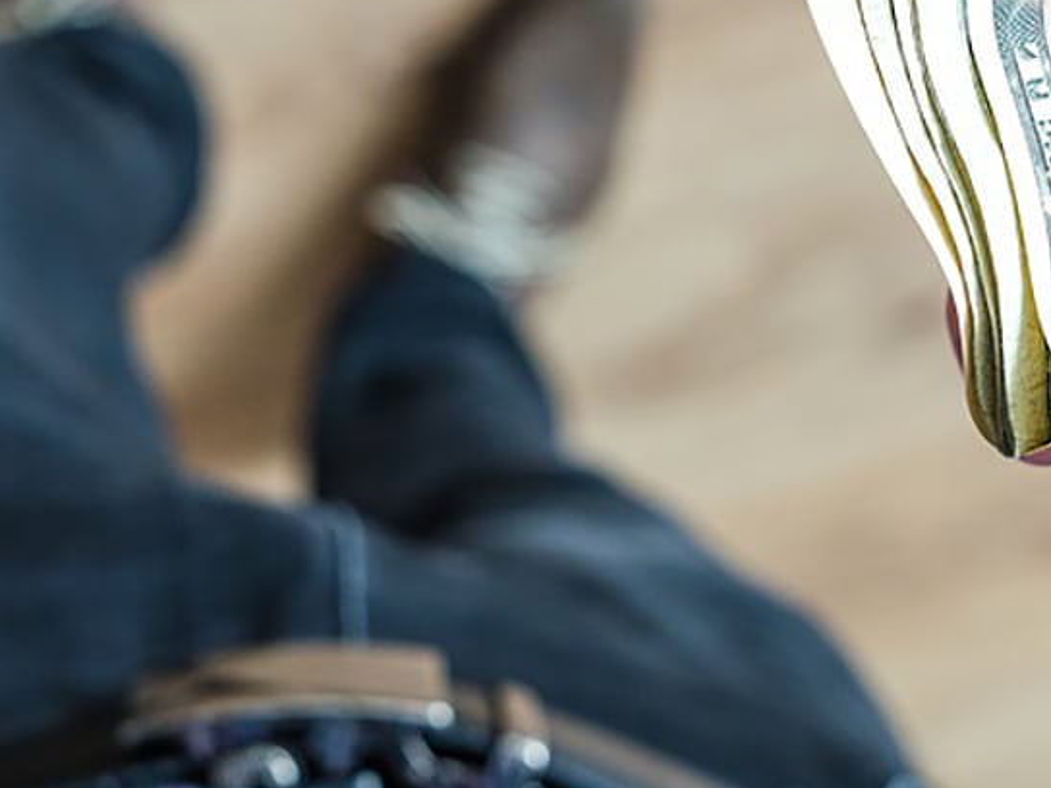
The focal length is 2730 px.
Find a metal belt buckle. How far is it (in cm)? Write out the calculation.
Location: (346, 723)
Endpoints: (134, 703), (549, 752)
Span in the image = √((549 − 134)² + (752 − 703)²) = 418 px
Physical span ≈ 7.0 cm
Distance = focal length × physical span / span in the image = 2730 × 7.0 / 418 = 45.7 cm
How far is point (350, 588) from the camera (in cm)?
50.6
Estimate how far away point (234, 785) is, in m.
0.45
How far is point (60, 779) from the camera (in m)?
0.45
